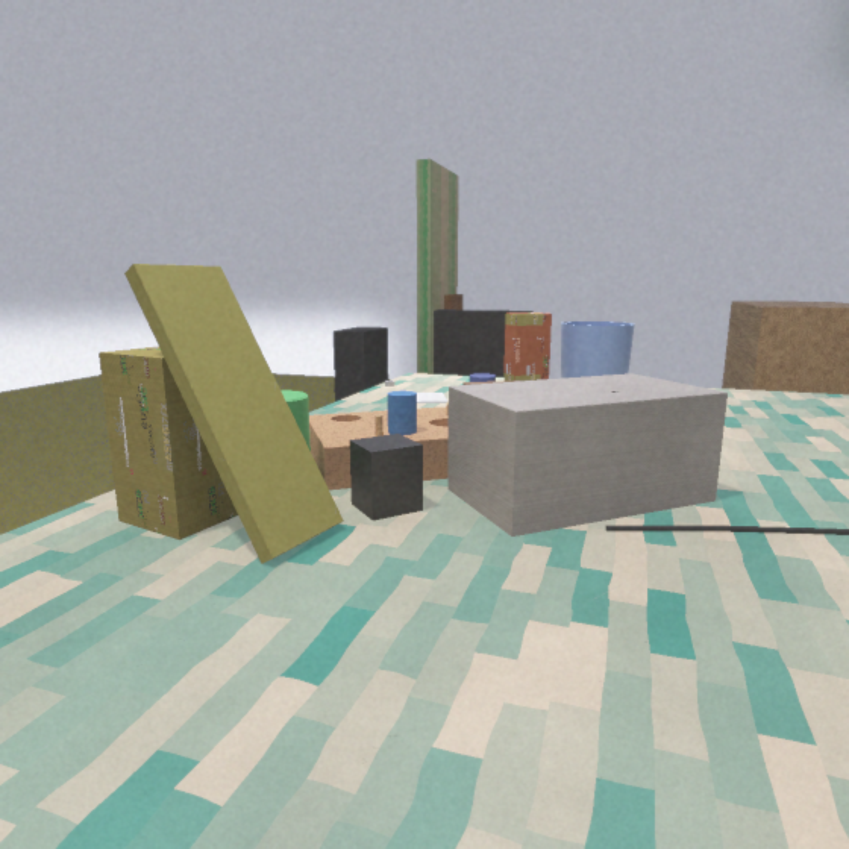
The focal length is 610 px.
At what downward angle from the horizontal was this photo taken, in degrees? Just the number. 13
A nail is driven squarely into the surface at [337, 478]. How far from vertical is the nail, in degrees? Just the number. 90
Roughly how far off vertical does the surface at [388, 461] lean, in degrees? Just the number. 0
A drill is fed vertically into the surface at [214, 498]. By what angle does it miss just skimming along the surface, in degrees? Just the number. 0
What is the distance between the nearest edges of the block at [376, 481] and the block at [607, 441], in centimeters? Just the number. 3.3
